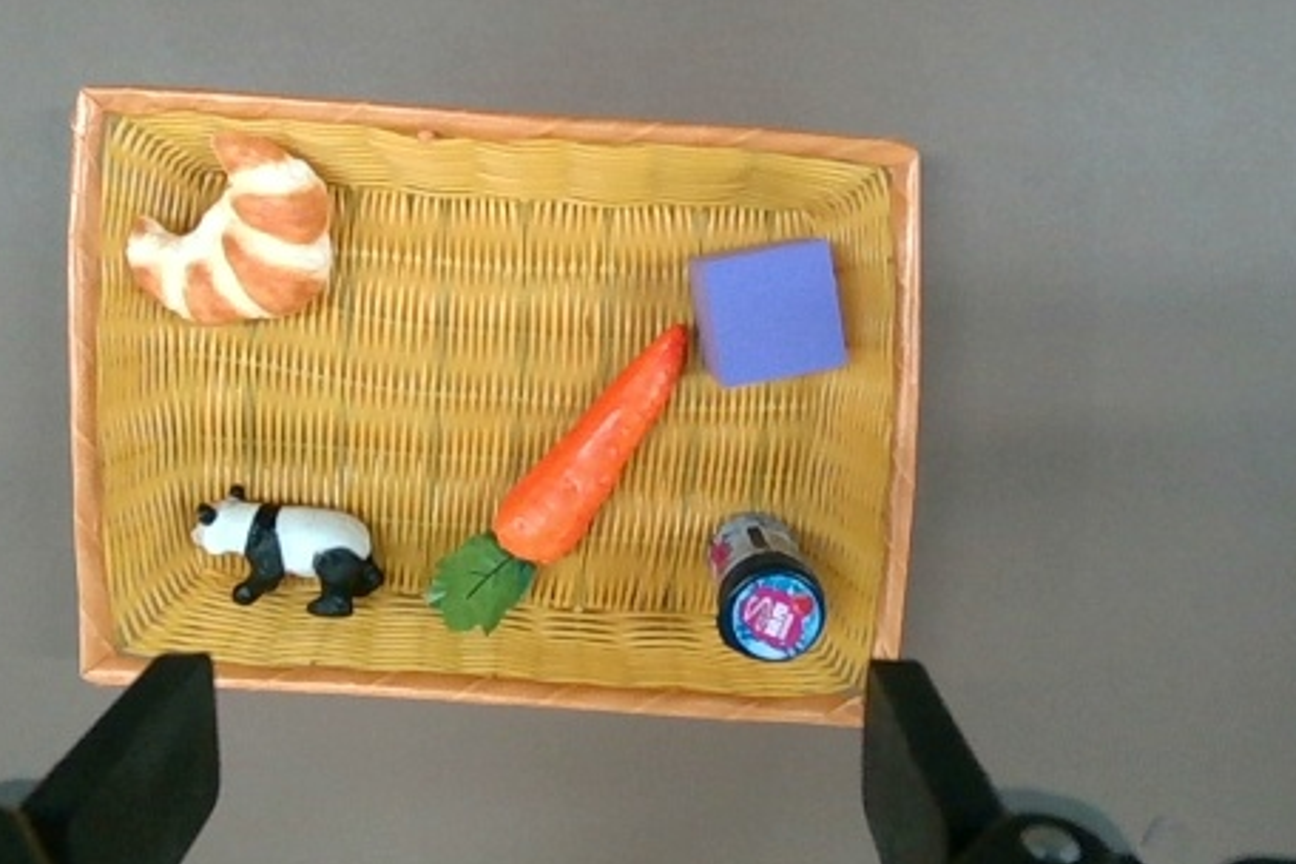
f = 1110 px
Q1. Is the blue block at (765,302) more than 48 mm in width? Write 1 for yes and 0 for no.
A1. 1

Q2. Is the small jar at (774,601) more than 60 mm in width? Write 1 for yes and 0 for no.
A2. 0

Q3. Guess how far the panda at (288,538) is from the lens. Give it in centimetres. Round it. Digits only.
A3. 55

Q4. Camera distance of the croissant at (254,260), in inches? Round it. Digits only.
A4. 20

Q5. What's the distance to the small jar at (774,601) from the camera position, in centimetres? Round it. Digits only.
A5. 50

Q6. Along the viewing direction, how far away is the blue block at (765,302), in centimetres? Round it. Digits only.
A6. 51

